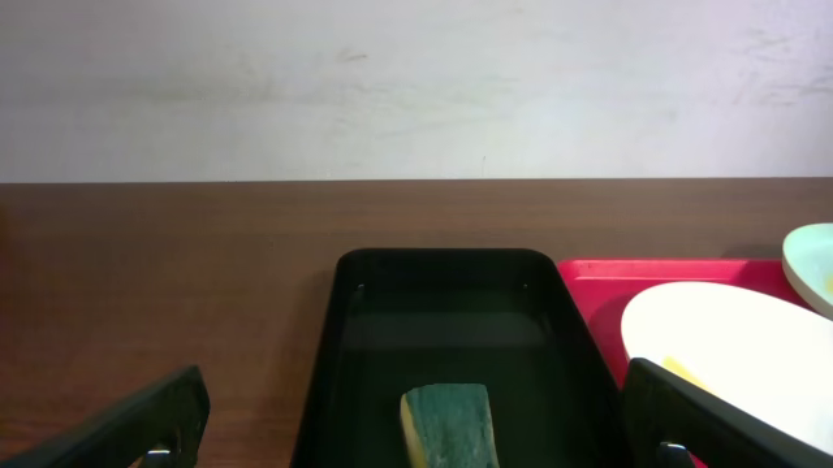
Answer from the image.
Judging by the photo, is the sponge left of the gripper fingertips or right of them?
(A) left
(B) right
(B)
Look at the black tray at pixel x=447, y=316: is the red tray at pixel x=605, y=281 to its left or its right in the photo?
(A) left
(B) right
(B)
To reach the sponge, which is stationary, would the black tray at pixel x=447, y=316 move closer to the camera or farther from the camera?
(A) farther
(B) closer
(B)
